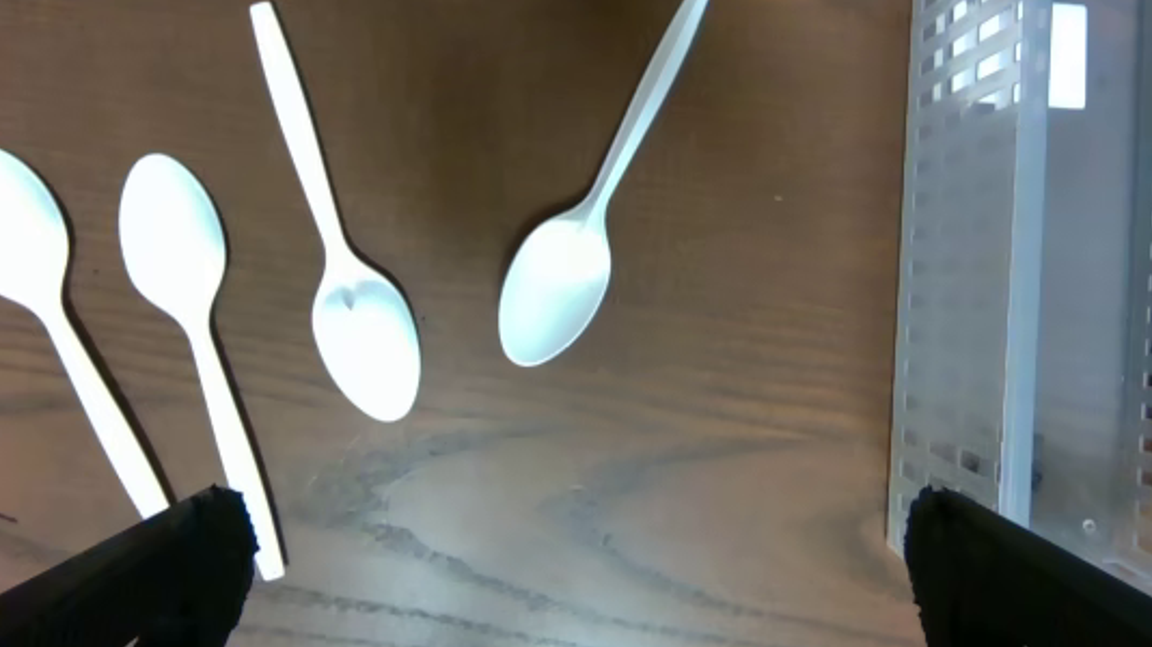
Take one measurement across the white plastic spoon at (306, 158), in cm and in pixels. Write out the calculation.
Actual span ≈ 17.2 cm
Edges: (255, 4), (394, 419)
Apparent span = √((394 − 255)² + (419 − 4)²) = 438 px
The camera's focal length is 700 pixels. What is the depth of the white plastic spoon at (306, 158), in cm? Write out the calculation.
Distance from the camera = focal length × actual span ÷ apparent span = 700 × 17.2 ÷ 438 = 27.5 cm
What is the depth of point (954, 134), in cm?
25.5
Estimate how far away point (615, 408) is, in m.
0.284
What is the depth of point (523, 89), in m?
0.282
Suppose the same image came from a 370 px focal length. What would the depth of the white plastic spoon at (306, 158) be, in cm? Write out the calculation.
Distance from the camera = focal length × actual span ÷ apparent span = 370 × 17.2 ÷ 438 = 14.5 cm
